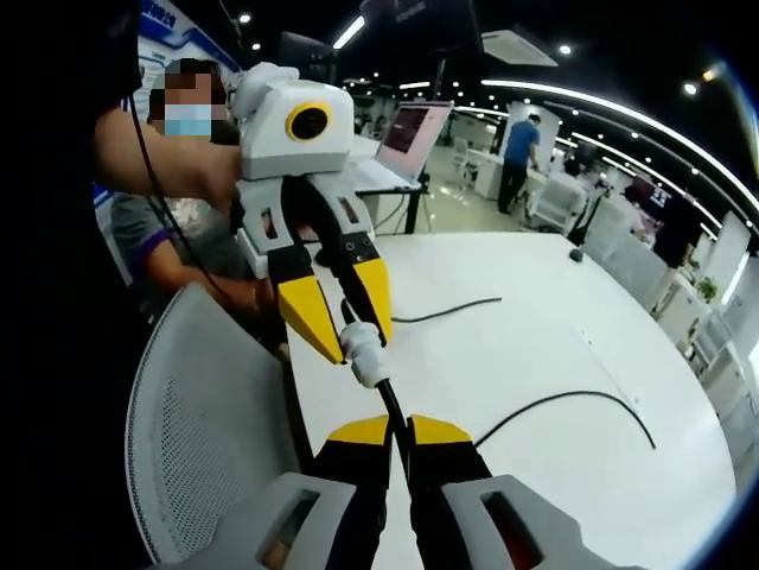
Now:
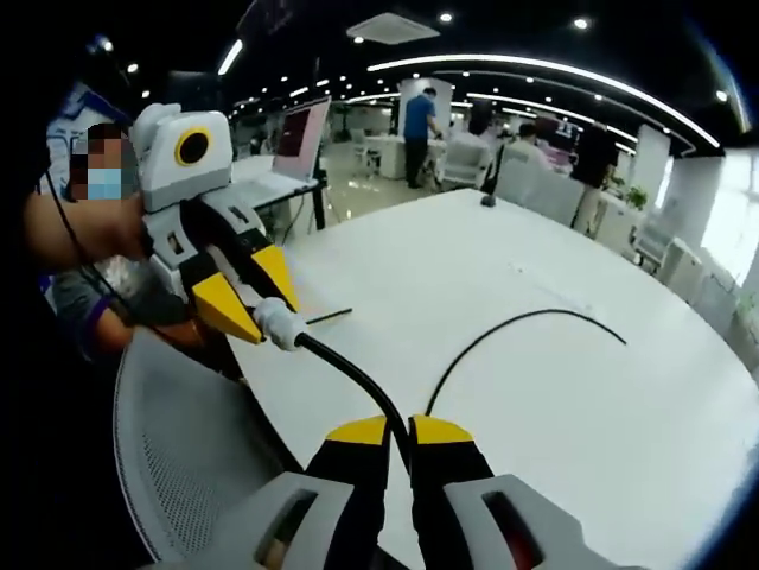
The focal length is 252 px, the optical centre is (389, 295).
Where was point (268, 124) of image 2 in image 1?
[374, 108]
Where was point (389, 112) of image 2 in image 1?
[494, 129]
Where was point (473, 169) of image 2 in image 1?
[565, 212]
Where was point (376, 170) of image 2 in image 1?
[470, 184]
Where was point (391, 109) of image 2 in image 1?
[497, 128]
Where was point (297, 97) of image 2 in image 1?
[406, 91]
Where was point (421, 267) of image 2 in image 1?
[500, 310]
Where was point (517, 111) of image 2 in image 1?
[616, 163]
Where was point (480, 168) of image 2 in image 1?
[571, 213]
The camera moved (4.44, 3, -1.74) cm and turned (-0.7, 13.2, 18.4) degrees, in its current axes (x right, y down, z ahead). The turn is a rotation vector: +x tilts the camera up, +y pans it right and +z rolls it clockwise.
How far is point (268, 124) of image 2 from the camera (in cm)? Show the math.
In image 1: (374, 108)
Lens distortion: too large to triangulate
Estimated depth ≈ 419.0 cm
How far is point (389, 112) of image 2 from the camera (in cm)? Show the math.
In image 1: (494, 129)
Lens distortion: too large to triangulate
Estimated depth ≈ 474.3 cm
